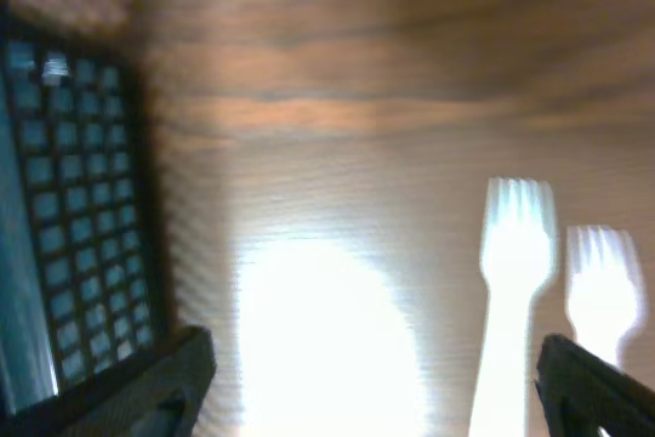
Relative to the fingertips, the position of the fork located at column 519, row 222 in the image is higher.
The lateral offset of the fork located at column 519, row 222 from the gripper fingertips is 7 cm right.
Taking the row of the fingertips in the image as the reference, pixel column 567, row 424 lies below it.
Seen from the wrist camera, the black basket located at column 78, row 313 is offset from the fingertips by 11 cm left.
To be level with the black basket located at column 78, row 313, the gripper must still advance 5 cm.
